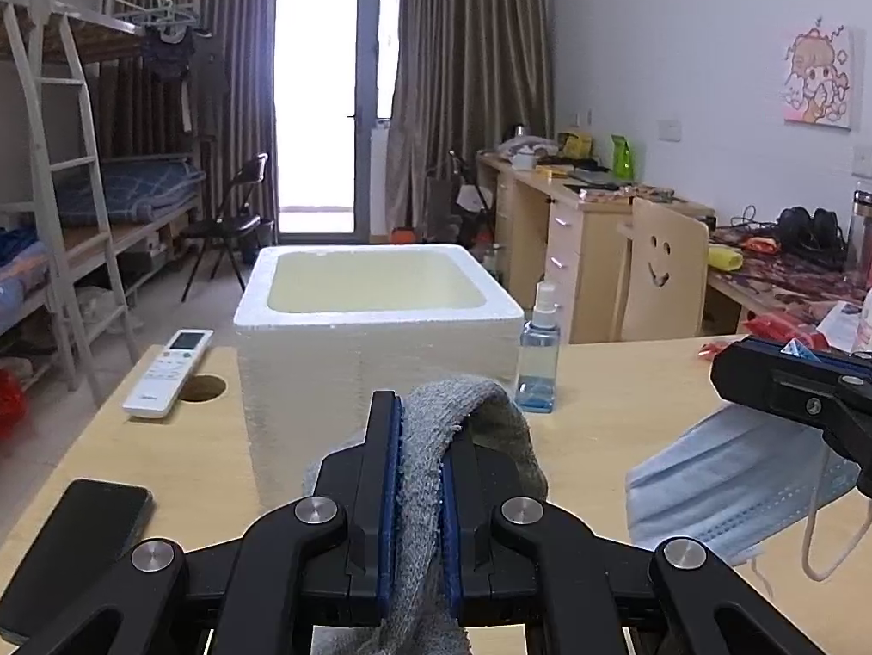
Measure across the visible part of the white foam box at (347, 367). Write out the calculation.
True size ≈ 16.9 cm
Edges: (241, 382), (517, 345)
Size in pixels = √((517 - 241)² + (382 - 345)²) = 278 px
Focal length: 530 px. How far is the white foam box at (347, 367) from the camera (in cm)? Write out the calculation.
Distance = focal length · true size / size in pixels = 530 · 16.9 / 278 = 32.2 cm
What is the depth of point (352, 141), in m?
3.741
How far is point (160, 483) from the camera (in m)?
0.366
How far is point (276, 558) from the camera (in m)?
0.068
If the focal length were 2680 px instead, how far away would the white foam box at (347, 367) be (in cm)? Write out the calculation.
Distance = focal length · true size / size in pixels = 2680 · 16.9 / 278 = 162.9 cm
